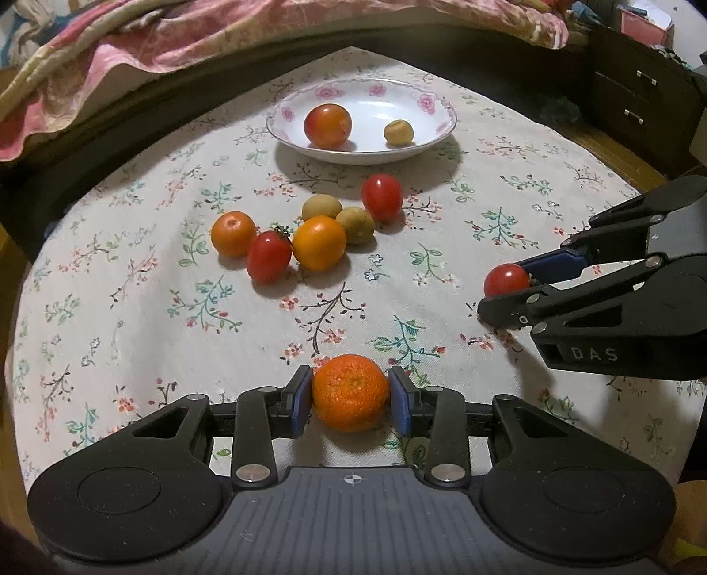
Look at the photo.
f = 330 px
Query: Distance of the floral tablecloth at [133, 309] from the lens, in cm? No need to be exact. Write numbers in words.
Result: eighteen centimetres
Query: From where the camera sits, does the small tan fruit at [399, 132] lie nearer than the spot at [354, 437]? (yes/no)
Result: no
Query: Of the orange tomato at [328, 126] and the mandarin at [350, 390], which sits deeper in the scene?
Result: the orange tomato
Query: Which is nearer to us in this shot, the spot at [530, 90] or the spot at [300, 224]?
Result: the spot at [300, 224]
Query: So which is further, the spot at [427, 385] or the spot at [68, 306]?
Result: the spot at [68, 306]
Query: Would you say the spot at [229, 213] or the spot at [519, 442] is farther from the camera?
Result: the spot at [229, 213]
